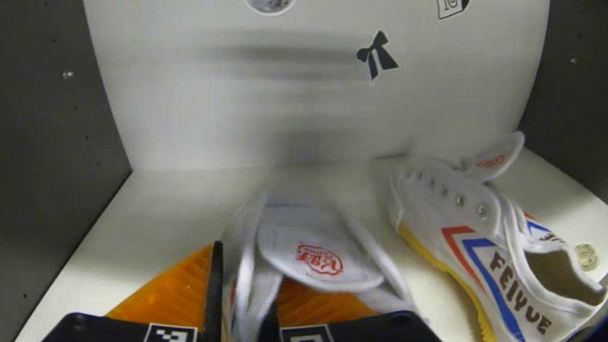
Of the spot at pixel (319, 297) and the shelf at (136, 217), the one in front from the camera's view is the spot at pixel (319, 297).
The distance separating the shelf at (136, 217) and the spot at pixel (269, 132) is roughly 14.8 cm.
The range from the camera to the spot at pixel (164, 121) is 25.8 cm.
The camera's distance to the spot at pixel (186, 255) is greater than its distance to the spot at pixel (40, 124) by 5.4 cm.
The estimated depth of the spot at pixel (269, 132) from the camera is 28.1 cm.
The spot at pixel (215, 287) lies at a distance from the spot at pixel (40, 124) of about 16.5 cm.
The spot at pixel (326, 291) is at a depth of 10.8 cm.
